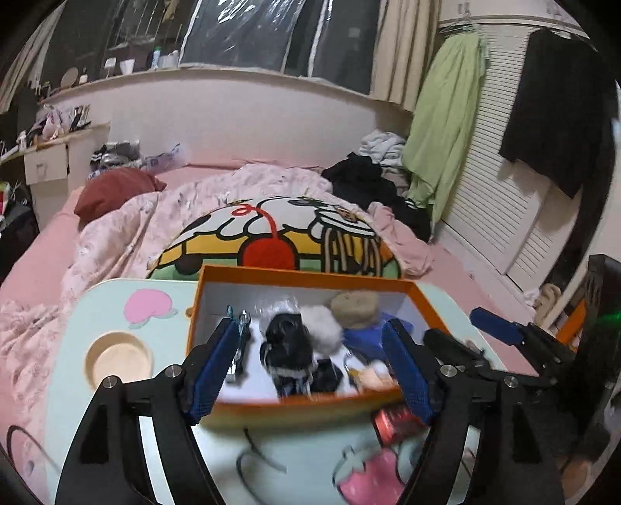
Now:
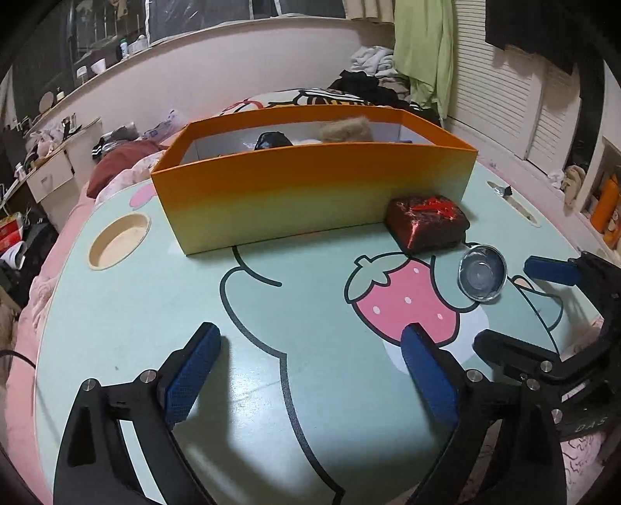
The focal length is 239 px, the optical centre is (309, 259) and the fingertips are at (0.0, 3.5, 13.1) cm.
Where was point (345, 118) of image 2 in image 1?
[359, 288]
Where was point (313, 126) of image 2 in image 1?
[328, 294]
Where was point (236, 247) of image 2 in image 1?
[248, 430]
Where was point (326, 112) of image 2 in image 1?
[344, 281]
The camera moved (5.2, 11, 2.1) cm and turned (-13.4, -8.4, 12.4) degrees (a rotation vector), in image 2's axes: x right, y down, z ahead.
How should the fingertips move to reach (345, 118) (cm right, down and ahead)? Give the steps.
In image 1: (359, 288)
Lens distortion: too large to triangulate
Estimated depth ≈ 22.7 cm
Right of the camera ≈ 4.0 cm
Down from the camera ≈ -15.5 cm
From the fingertips = (right, down, depth) − fingertips = (4.0, -15.5, 22.7) − (0.0, 3.5, 13.1) = (4.0, -19.0, 9.6) cm
Between the fingers? no
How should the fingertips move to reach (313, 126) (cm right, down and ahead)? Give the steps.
In image 1: (328, 294)
Lens distortion: too large to triangulate
Estimated depth ≈ 22.6 cm
Right of the camera ≈ 0.5 cm
Down from the camera ≈ -14.1 cm
From the fingertips = (right, down, depth) − fingertips = (0.5, -14.1, 22.6) − (0.0, 3.5, 13.1) = (0.5, -17.6, 9.5) cm
Between the fingers? no
